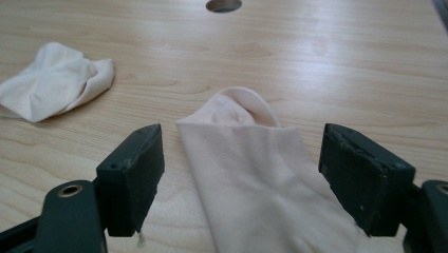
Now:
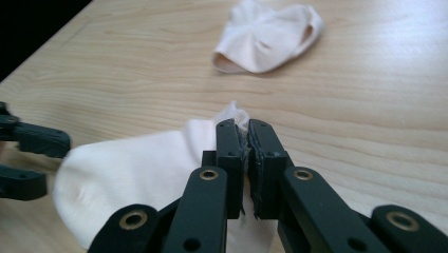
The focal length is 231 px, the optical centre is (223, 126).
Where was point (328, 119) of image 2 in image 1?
[62, 178]
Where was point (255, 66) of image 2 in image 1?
[30, 115]
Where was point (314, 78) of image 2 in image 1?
[77, 133]
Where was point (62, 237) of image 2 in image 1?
out of view
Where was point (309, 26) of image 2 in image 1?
[85, 83]
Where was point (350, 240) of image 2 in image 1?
on the gripper
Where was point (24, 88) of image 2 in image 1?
out of view
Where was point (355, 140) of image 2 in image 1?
hidden
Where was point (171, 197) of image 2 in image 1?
out of view
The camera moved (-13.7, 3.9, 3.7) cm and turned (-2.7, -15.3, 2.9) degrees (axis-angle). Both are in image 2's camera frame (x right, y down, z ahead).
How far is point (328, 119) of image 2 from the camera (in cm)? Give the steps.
Same point in image 1: (62, 178)
Lens distortion: small
With the camera's turn undone = (62, 178) rotated by (2.7, 15.3, -2.9) degrees = (144, 166)
Disparity in x = 144 − 328 = -184 px
Pixels from centre = 144 − 223 = -79 px
Depth = (focal length × move right − pixels from centre × move ahead) ÷ disparity = (231 × (-13.7) − (-79) × 3.7) ÷ (-184) = (-3164.7 − (-292.3)) ÷ (-184) = -2872.4 ÷ (-184) = 15.6 cm
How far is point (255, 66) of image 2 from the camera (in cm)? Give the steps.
Same point in image 1: (30, 115)
Lens distortion: small
With the camera's turn undone = (30, 115) rotated by (2.7, 15.3, -2.9) degrees = (117, 113)
Disparity in x = 117 − 255 = -138 px
Pixels from centre = 117 − 223 = -106 px
Depth = (focal length × move right − pixels from centre × move ahead) ÷ disparity = (231 × (-13.7) − (-106) × 3.7) ÷ (-138) = (-3164.7 − (-392.2)) ÷ (-138) = -2772.5 ÷ (-138) = 20.1 cm
